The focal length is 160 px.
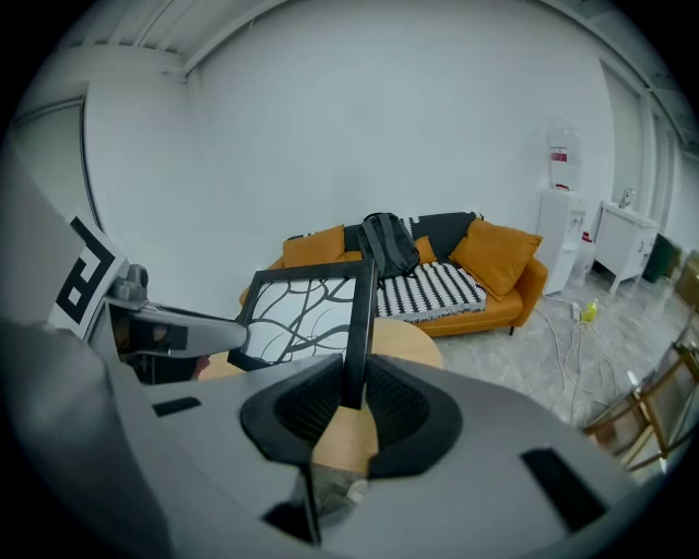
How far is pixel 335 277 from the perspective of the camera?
0.139 metres

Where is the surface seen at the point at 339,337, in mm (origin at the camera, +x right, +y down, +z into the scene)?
(-10, 47, 121)

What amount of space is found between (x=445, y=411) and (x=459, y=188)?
130.2 cm

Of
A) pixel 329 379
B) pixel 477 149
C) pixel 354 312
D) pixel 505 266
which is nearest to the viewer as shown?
pixel 329 379

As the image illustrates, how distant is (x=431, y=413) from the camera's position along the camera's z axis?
0.046 meters

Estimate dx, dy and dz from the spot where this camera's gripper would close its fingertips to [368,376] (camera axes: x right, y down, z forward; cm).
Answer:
(1.8, 1.4, -0.6)

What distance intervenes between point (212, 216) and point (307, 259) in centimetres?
122.4

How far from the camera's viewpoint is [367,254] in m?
1.040

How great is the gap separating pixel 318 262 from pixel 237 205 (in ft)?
3.252

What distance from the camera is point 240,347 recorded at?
0.142 m

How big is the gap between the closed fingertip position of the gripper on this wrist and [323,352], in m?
0.023

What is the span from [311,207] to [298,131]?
0.572 metres

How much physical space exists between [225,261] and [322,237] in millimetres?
1198

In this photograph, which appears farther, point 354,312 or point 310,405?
point 354,312

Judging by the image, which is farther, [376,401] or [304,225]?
[304,225]

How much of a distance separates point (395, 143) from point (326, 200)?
24.37 inches

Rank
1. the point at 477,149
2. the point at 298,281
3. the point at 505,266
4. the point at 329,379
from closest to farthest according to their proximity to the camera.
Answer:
the point at 329,379 < the point at 298,281 < the point at 505,266 < the point at 477,149

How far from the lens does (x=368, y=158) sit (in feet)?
3.117

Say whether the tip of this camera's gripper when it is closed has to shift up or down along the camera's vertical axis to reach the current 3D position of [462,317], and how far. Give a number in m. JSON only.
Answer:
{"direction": "down", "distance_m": 0.133}

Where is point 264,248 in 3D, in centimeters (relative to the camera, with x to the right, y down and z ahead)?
(-82.7, -27.0, 143.0)

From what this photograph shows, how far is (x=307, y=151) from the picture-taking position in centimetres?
96.9

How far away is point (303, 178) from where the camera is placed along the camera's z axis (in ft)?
3.519

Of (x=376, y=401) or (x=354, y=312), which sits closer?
(x=376, y=401)

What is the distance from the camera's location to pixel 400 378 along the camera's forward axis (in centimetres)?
7.3

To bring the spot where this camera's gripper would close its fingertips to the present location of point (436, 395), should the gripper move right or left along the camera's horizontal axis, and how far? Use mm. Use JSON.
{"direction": "right", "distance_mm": 41}

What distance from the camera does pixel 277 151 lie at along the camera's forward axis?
38.68 inches

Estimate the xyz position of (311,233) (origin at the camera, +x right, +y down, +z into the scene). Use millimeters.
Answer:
(-330, -355, 1283)
